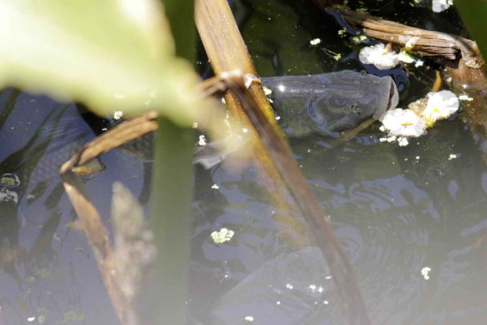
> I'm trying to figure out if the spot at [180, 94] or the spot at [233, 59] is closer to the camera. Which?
The spot at [180, 94], by the look of it.
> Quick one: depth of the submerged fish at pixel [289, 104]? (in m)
1.09 m.
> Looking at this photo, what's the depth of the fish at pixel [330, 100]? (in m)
About 1.09 m from the camera.
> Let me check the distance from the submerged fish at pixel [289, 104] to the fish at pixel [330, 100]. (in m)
Close to 0.05 m.
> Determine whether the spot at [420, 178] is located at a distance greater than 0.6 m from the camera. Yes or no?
yes
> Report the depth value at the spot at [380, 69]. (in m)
1.12 m from the camera.
